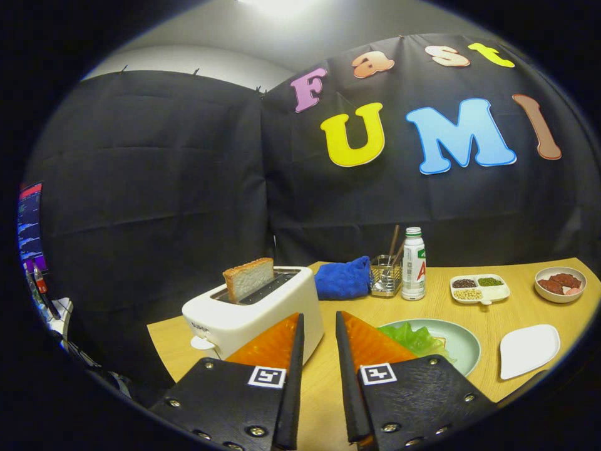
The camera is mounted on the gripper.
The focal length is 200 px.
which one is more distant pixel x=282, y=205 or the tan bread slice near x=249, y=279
Pixel x=282, y=205
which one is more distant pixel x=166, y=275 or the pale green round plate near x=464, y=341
Pixel x=166, y=275
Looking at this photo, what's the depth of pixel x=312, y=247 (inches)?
39.1 in
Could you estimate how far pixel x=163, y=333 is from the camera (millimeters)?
364 mm
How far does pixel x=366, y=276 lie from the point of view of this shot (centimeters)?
49.9 cm
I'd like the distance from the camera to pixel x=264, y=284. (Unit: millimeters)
273 mm
